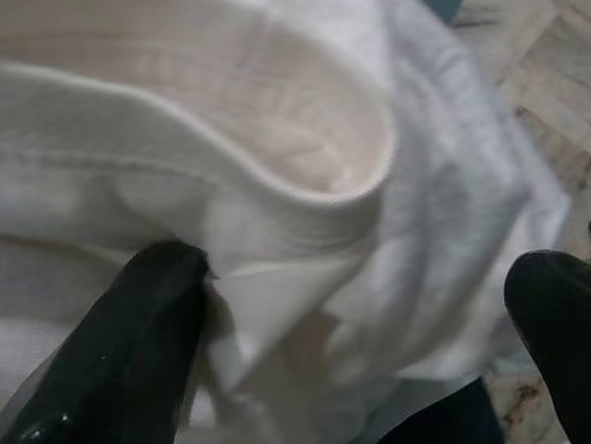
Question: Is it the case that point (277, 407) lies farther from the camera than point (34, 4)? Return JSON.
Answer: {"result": true}

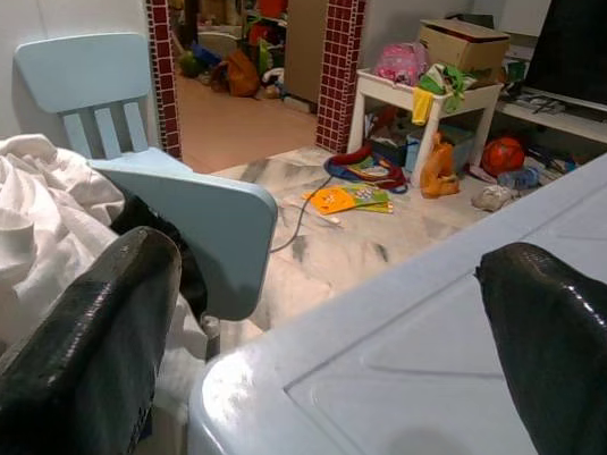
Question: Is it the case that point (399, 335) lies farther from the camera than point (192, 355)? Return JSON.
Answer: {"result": false}

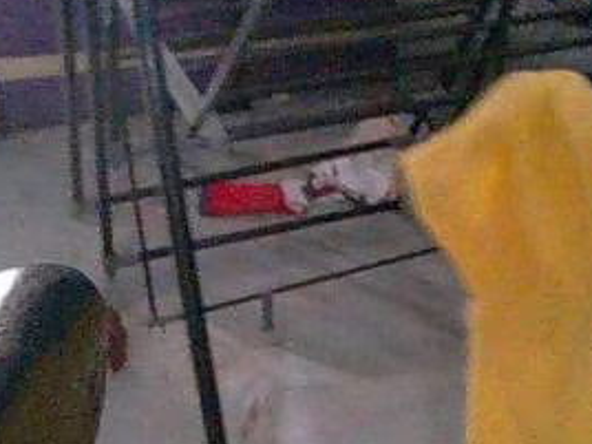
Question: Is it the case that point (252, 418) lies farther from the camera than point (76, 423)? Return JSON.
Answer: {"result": true}

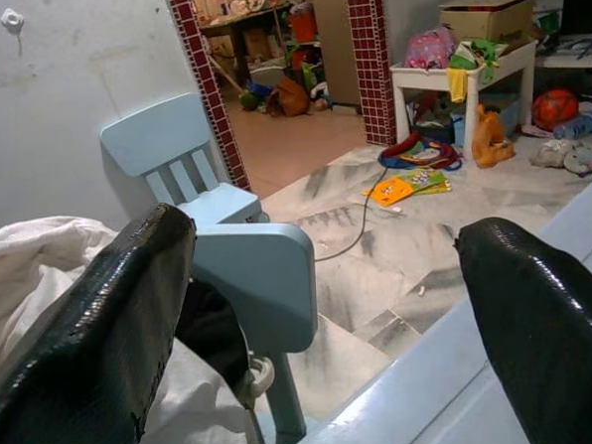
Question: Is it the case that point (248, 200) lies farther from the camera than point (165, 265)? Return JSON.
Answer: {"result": true}

